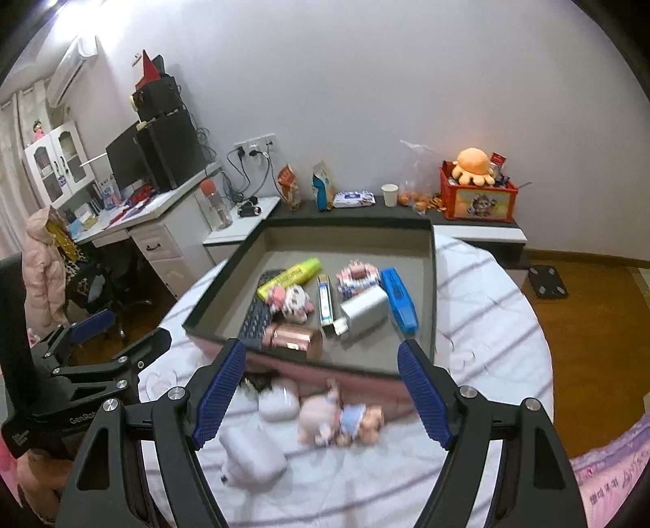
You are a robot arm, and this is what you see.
- What distance is the surface at [510, 232] from the camera at? Reply in plain English.
- I'd estimate 0.801 metres.
- So how far away from us is the surface at [353, 182] in this picture? Reply in plain English.
- The depth is 1.172 metres.
- The surface at [232, 120] is how far from the camera? Reply in plain English.
- 1.050 metres, roughly.
- distance camera the surface at [497, 277]
Reply in plain English.
- It's roughly 0.289 metres from the lens.
- camera to the surface at [218, 227] distance pls
Reply in plain English.
- Around 1.189 metres.
- Please report the distance between the lens and the surface at [112, 284]. Reply in plain English.
- It's about 1.221 metres away.
- I want to know how far the surface at [137, 298] is from the camera. Reply in plain English.
- 1.581 metres.
- Measure the straight-line distance from the surface at [353, 182] to the surface at [510, 232]. Reply in plain English.
- Just about 0.777 metres.
